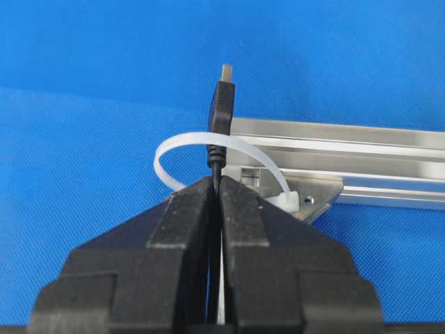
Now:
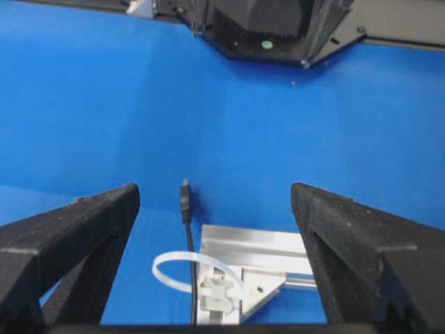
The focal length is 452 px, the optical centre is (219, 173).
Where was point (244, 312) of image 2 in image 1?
hidden
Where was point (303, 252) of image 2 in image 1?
[366, 151]
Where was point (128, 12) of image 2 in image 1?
out of view
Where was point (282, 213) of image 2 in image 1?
[329, 111]
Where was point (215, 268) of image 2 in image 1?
[243, 169]
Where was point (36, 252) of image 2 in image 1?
on the gripper
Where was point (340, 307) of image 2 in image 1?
on the gripper
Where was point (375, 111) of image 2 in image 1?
out of view
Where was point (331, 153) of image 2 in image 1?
[389, 37]
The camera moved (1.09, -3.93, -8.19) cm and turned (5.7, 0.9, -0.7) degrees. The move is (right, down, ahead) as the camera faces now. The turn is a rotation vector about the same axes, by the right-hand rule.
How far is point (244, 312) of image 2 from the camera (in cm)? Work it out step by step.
In image 1: hidden, so can't triangulate
Depth by eye ≈ 26.0 cm
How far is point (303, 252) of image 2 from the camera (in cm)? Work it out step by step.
In image 1: (366, 151)
Lens distortion: small
Corrected for the turn = (366, 151) rotated by (-5.7, -0.9, 0.7) degrees = (358, 198)
Disparity in x = 358 - 303 = 55 px
Pixels from centre = 358 - 219 = 139 px
Depth = (focal length * move right - pixels from centre * move ahead) / disparity = (452 * 1.09 - 139 * (-8.19)) / 55 = (492.68 - (-1138.41)) / 55 = 1631.09 / 55 = 29.7 cm
